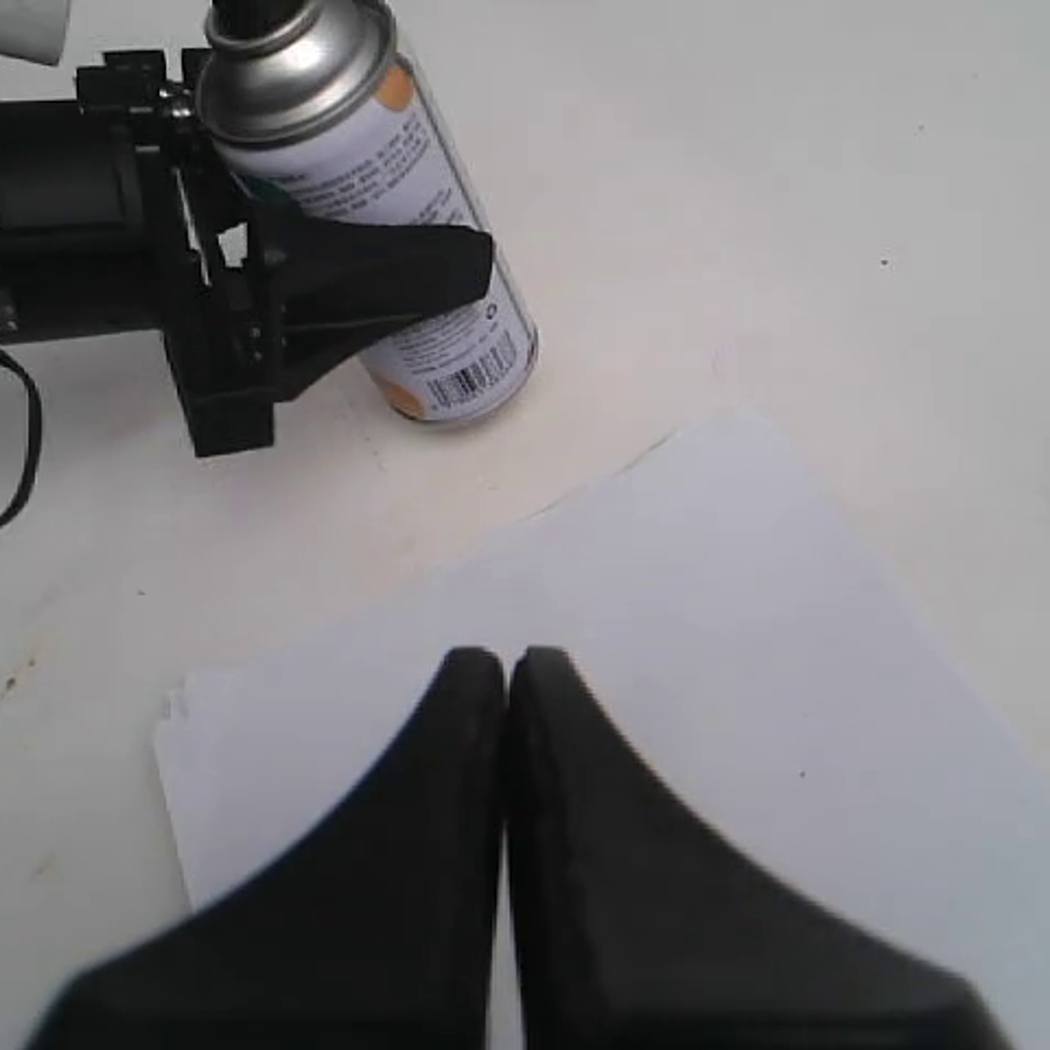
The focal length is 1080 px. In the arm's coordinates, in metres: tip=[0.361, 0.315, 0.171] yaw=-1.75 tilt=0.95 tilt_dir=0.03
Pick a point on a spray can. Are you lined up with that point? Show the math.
Spray can: pixel (320, 114)
Going straight down, the gripper lands at: (686, 999)
Gap right in the image ≈ -0.057 m
Gap up in the image ≈ 0.180 m
Image right, in the arm's axes = (cos(yaw), sin(yaw)) = (cos(-1.75), sin(-1.75)) = (-0.178, -0.984)
Image up, in the arm's axes = (-sin(yaw), cos(yaw)) = (0.984, -0.178)
Move = gap right × image right + gap up × image up = -0.057 × (-0.178, -0.984) + 0.180 × (0.984, -0.178) = (0.187, 0.024) m
New position = tip + move = (0.361, 0.315) + (0.187, 0.024) = (0.548, 0.339) m
Length of the move = √(0.187² + 0.024²) = 0.189 m
Lined up (within 0.02 m)? 0.189 ≥ 0.02, so no
